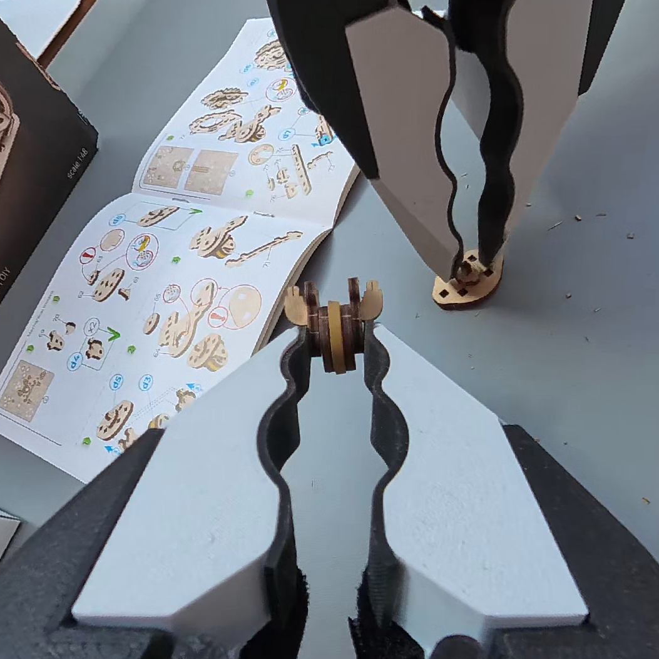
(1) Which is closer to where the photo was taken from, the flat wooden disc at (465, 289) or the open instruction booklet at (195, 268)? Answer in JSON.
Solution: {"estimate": "flat wooden disc"}
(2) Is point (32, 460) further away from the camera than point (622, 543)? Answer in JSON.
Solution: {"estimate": true}
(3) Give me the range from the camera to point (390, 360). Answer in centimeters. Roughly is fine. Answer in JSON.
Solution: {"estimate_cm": 11}
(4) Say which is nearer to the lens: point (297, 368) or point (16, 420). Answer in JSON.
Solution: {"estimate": "point (297, 368)"}
